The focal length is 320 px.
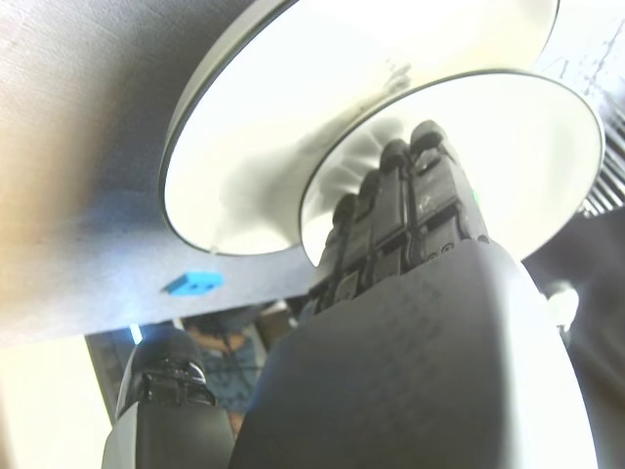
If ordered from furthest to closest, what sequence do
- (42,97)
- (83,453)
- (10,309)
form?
(83,453)
(10,309)
(42,97)

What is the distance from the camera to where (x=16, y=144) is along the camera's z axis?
98mm

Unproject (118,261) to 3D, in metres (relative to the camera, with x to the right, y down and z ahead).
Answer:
(-0.127, 0.007, 0.188)

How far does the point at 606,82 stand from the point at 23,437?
0.729 metres

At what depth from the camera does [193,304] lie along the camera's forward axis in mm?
328

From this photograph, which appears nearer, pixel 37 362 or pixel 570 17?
pixel 570 17

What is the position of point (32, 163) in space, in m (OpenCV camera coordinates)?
(-0.103, -0.029, 0.107)

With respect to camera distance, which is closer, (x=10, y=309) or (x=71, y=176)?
(x=71, y=176)

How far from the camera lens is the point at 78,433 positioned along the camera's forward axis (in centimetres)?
39.6

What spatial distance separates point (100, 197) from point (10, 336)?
15.4cm

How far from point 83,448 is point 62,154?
0.456m

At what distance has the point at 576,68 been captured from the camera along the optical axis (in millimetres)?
245

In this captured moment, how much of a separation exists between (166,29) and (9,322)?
0.209 meters

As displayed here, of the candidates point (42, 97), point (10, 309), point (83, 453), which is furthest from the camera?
point (83, 453)

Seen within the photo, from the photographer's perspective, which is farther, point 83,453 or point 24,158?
point 83,453

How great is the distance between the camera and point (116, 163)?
125mm

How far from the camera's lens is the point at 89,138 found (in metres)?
0.110

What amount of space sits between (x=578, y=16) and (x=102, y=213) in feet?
0.917

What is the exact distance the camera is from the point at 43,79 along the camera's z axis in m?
0.086

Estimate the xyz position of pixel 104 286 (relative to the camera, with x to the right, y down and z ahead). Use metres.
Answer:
(-0.149, 0.024, 0.208)

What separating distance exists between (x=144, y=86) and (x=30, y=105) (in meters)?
0.031

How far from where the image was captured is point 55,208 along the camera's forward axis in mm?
129

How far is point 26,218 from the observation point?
4.97 inches
